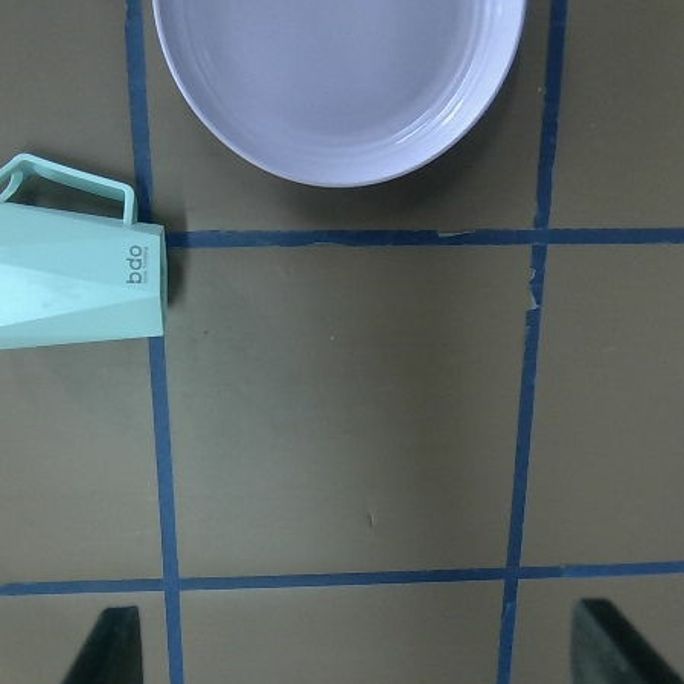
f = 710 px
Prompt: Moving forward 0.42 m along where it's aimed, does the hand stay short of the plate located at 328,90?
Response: Nope.

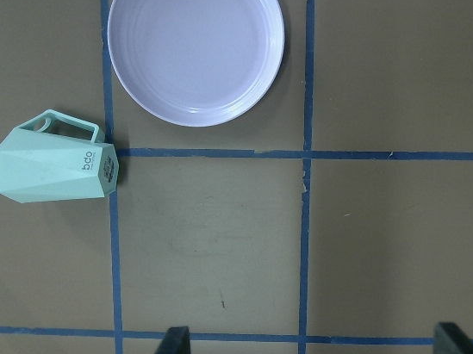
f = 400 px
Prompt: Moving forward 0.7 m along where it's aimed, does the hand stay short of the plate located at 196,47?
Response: Nope.

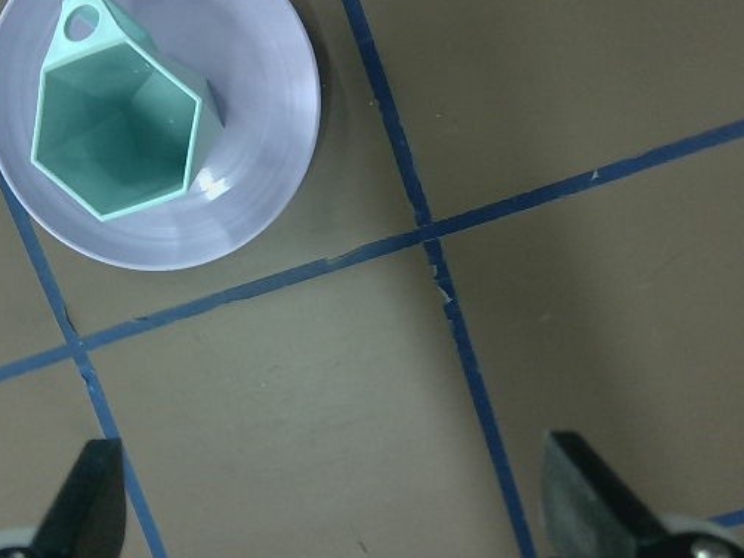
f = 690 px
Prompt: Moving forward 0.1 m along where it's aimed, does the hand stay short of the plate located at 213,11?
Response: Yep.

